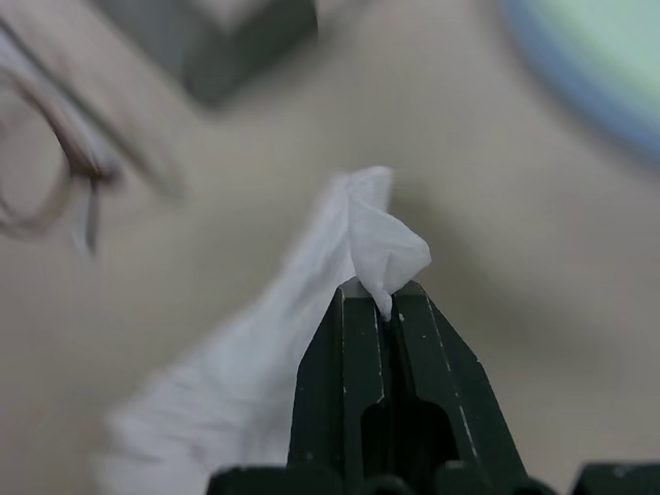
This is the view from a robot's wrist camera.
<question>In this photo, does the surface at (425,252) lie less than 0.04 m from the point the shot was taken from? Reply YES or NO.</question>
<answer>NO.</answer>
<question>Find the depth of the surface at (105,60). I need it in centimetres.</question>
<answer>Approximately 17.9 cm.</answer>
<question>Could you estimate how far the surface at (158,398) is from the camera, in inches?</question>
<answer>About 5.1 in.</answer>
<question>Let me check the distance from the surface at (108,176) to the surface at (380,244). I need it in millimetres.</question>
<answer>Looks like 128 mm.</answer>
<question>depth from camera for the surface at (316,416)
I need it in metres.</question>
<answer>Estimated at 0.060 m.</answer>
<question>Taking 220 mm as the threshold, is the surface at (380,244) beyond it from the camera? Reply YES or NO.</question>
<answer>NO.</answer>
